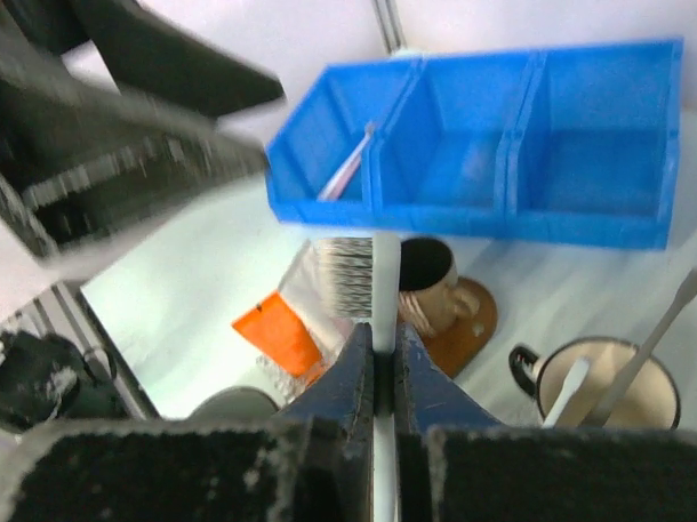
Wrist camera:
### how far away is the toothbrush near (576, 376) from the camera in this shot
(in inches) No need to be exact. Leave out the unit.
12

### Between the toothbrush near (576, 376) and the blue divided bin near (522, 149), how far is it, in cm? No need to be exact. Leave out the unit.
28

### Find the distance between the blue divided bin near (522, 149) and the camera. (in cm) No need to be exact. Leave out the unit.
50

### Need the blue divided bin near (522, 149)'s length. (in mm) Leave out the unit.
460

